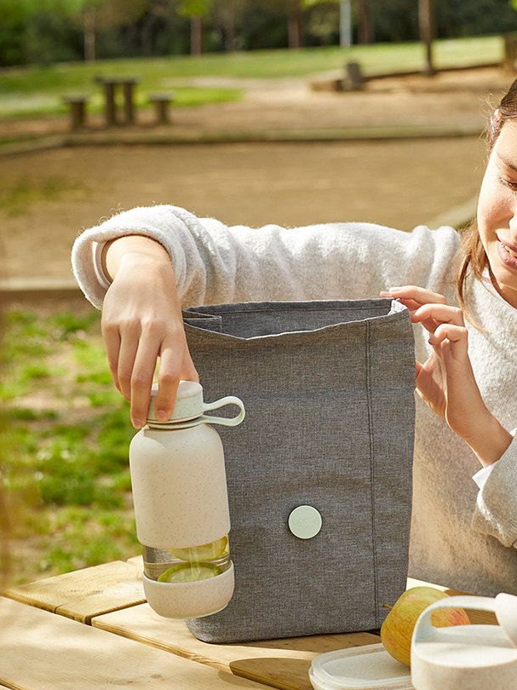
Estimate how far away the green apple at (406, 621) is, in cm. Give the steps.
Endpoints: (382, 645), (456, 592)
Actual size ≈ 11.5 cm
Apparent size = √((456 − 382)² + (645 − 592)²) = 91 px
Focal length ≈ 1180 px
Depth = focal length × actual size / apparent size = 1180 × 11.5 / 91 = 149.1 cm
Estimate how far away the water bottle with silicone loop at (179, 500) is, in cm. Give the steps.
Endpoints: (189, 381), (176, 619)
Actual size ≈ 29.0 cm
Apparent size = √((189 − 176)² + (619 − 381)²) = 238 px
Depth = focal length × actual size / apparent size = 1180 × 29.0 / 238 = 143.8 cm
